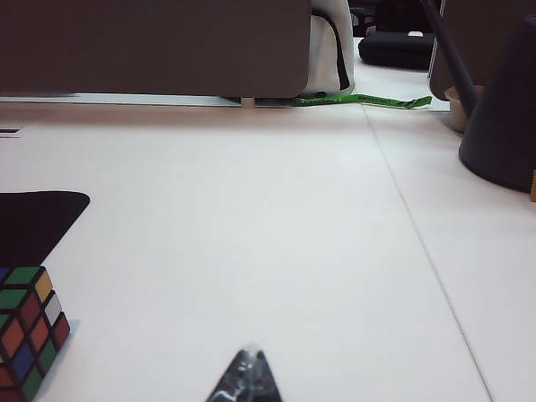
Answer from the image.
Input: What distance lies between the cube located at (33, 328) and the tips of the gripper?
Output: approximately 20.7 cm
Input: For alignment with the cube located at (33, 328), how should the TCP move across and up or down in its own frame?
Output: left 14.4 cm, down 11.3 cm
